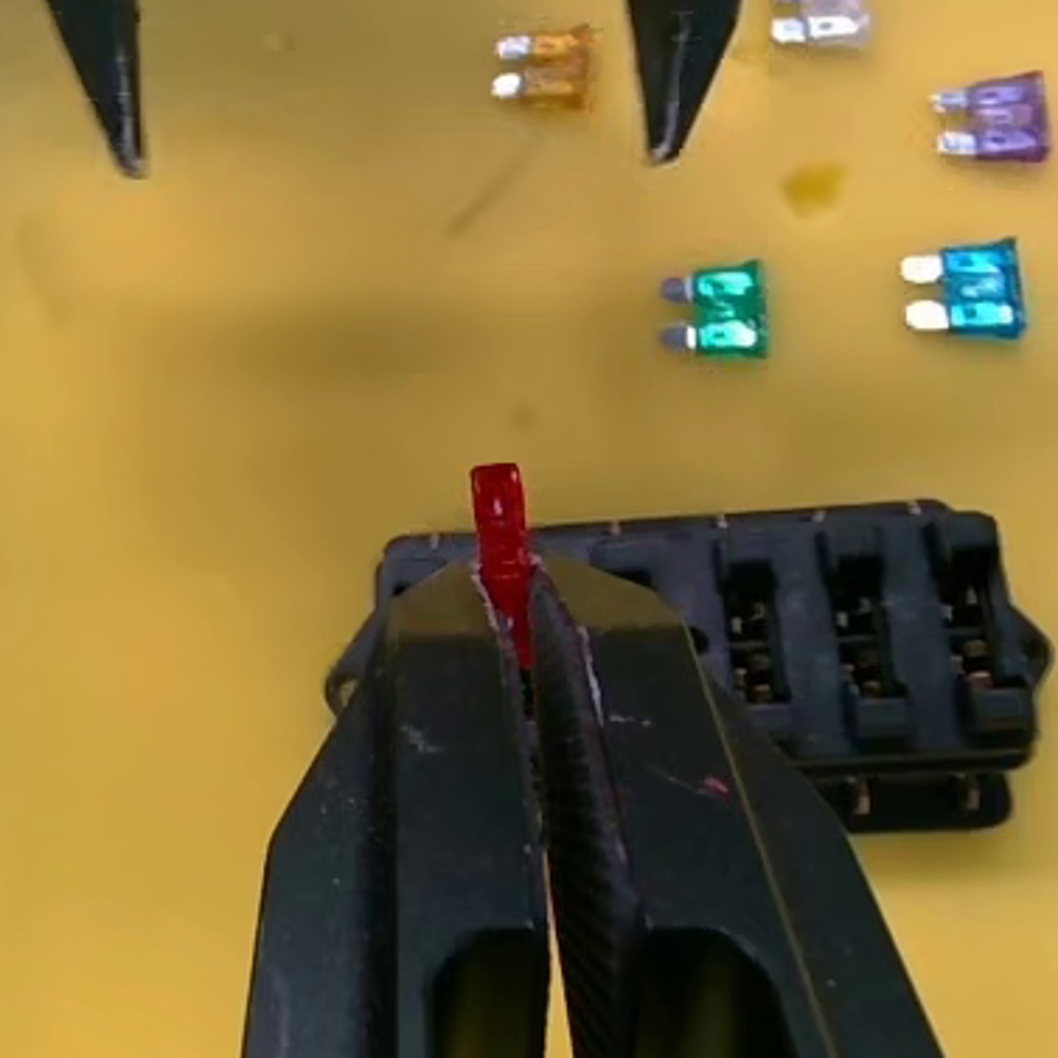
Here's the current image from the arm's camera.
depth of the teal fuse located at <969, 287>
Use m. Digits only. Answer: 0.191
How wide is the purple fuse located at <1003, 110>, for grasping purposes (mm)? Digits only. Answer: 19
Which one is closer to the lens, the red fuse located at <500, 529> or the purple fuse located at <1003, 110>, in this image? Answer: red fuse
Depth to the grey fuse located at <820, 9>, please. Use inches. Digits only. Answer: 8.7
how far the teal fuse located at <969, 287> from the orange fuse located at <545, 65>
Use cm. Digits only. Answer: 9.3
